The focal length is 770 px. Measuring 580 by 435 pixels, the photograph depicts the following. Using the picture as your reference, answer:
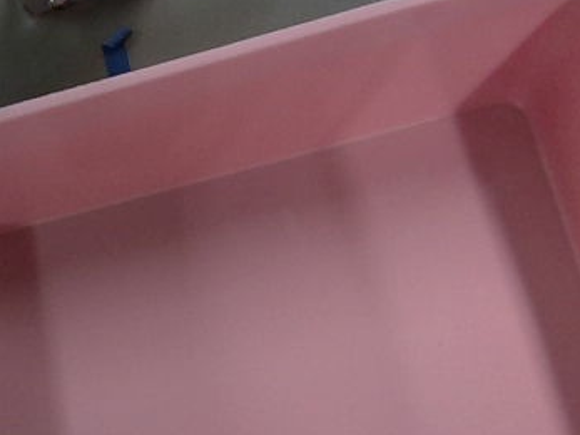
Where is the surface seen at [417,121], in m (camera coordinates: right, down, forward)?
(0.050, -0.038, 0.310)

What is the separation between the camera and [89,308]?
12.26 inches

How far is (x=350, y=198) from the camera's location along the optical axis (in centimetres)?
30.9

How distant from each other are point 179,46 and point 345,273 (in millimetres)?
120

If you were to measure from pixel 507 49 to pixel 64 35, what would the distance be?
0.617ft

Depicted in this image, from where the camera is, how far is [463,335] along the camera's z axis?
0.972 feet

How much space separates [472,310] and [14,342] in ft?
0.596

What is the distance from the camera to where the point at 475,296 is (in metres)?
0.298

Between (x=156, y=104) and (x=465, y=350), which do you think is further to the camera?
(x=465, y=350)

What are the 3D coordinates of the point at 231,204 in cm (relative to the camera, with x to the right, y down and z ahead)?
(-2.4, -0.5, 31.3)

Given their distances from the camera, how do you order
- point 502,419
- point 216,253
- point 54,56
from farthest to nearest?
point 54,56 > point 216,253 > point 502,419

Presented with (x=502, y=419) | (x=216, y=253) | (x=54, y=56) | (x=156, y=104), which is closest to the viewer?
(x=156, y=104)

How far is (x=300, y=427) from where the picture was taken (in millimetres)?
296

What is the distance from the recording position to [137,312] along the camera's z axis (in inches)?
12.18

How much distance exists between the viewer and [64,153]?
255mm

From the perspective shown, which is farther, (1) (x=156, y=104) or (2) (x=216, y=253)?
(2) (x=216, y=253)

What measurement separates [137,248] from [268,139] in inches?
2.85

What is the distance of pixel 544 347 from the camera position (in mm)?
293

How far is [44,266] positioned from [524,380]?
19.2 centimetres

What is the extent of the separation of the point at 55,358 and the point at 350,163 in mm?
142

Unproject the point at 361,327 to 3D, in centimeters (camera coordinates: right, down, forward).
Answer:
(2.7, 4.2, 30.0)

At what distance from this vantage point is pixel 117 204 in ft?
1.046
